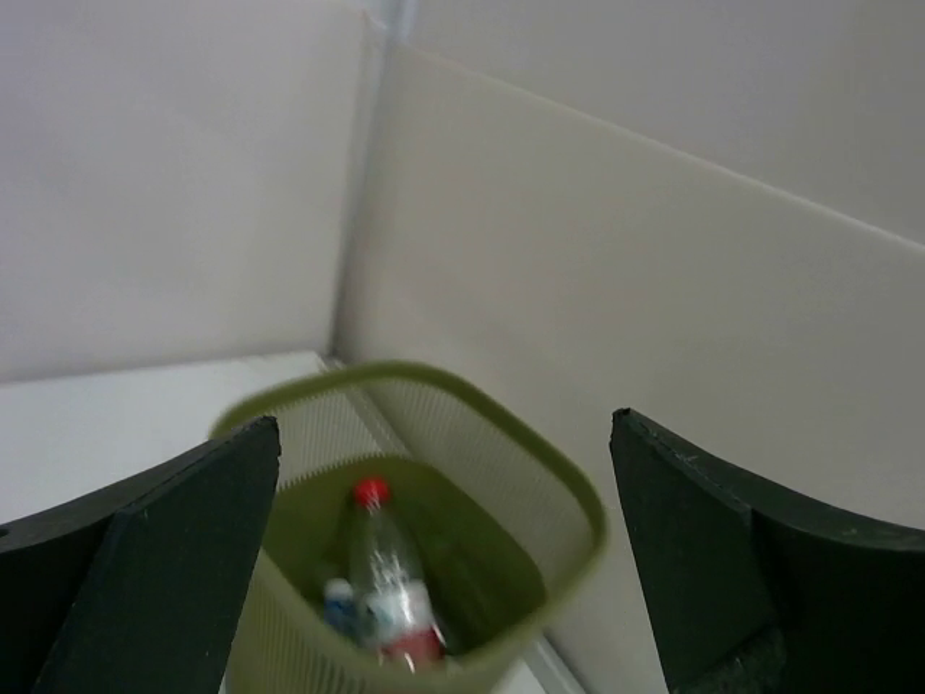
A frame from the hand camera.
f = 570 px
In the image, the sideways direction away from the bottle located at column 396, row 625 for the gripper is right.
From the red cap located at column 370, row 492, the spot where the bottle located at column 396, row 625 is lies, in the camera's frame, 3.2 centimeters to the right, 9.5 centimeters down and 6.4 centimeters back.
